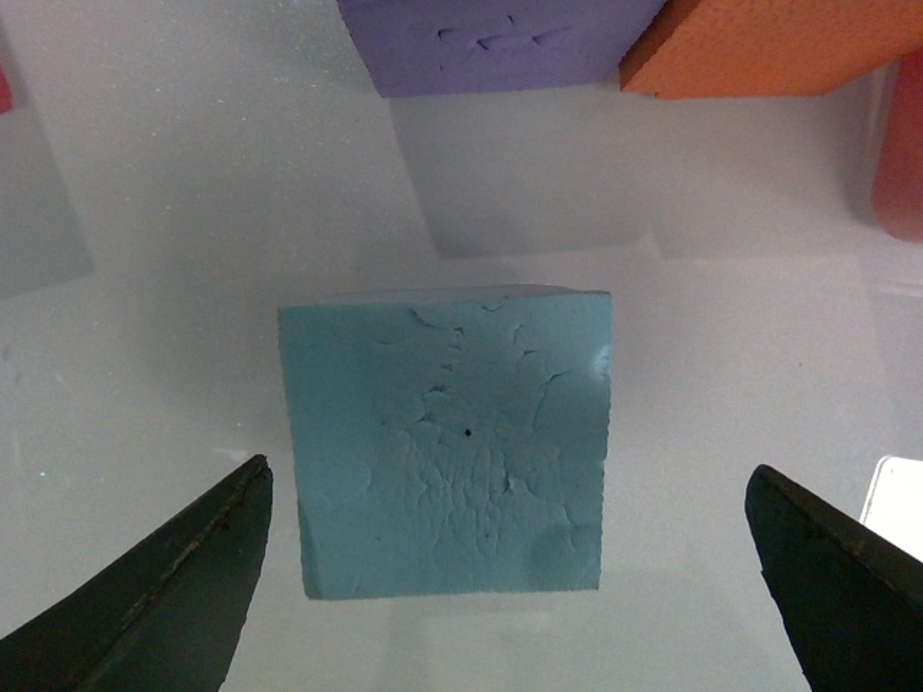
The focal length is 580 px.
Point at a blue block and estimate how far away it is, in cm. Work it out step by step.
Position in the image: (450, 411)
Endpoints: (295, 447), (606, 436)
Size in pixels = sqrt((606 - 295)**2 + (447 - 436)**2) = 311 px
Real size ~ 5.8 cm
Depth = focal length * real size / size in pixels = 580 * 5.8 / 311 = 10.8 cm
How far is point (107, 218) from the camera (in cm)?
16.1
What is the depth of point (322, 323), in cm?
10.4
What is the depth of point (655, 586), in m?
0.181
